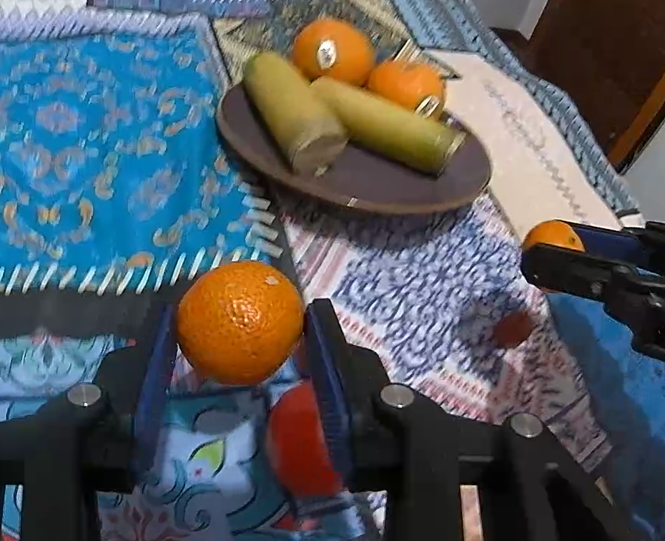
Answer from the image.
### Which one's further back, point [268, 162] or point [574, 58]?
point [574, 58]

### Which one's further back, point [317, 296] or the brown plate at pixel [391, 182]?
the brown plate at pixel [391, 182]

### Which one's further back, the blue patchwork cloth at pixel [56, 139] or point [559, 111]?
point [559, 111]

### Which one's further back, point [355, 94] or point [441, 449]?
point [355, 94]

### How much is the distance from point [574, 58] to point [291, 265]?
~2173mm

